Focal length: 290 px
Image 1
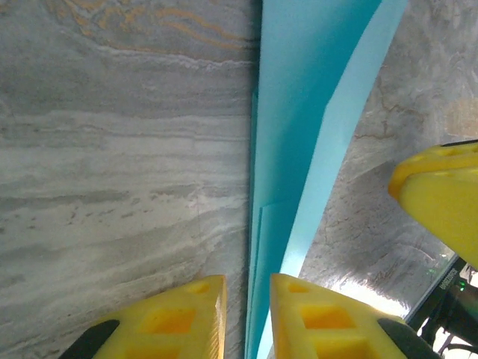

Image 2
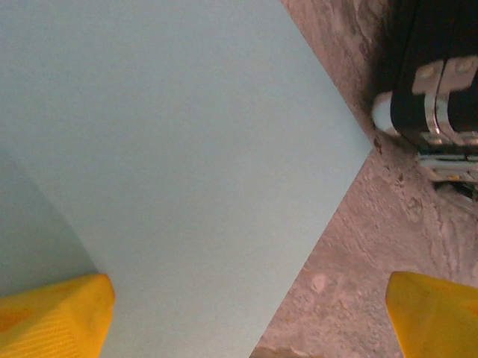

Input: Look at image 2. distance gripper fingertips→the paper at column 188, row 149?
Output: Approx. 2.0 inches
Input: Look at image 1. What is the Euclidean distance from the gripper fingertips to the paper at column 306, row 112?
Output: Approx. 2.6 inches
